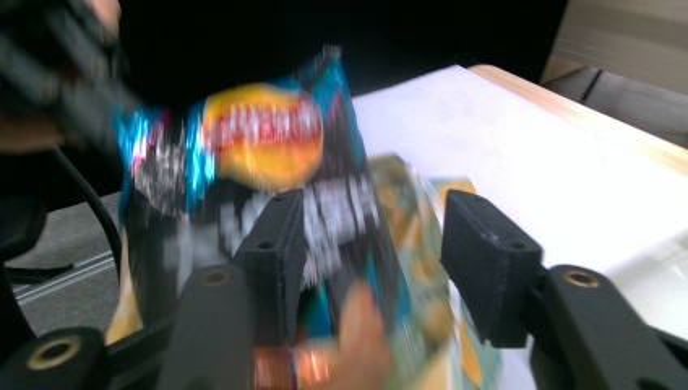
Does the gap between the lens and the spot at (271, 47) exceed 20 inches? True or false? true
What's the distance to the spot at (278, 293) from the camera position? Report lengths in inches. approx. 2.8 inches
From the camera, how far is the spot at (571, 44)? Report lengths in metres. approx. 1.460 metres
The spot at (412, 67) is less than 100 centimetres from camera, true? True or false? false
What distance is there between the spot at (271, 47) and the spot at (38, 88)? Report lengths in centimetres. approx. 106.5 centimetres
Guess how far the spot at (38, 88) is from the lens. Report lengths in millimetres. approx. 150 millimetres
